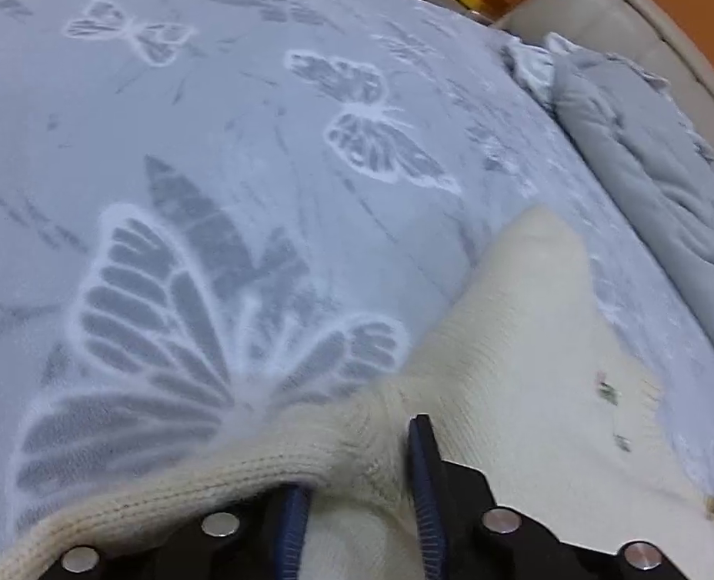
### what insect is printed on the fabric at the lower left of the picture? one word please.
butterfly

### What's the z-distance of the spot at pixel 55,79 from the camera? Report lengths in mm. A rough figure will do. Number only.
139

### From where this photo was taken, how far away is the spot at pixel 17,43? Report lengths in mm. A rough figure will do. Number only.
135

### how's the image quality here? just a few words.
a bit soft and grainy

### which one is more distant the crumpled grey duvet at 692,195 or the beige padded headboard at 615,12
beige padded headboard

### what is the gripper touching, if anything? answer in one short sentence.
it's touching a cream knitted garment.

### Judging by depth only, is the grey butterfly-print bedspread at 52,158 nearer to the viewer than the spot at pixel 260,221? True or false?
True

